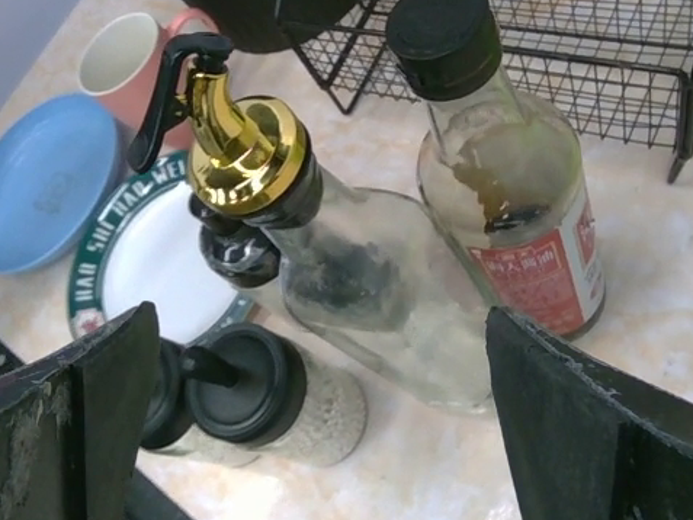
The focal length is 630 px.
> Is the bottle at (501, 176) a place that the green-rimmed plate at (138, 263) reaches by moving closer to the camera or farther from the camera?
Closer.
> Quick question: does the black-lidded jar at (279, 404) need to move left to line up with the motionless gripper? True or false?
False.
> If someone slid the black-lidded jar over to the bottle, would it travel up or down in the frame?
Up.
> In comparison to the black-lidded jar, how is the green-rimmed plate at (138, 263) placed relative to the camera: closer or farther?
Farther.
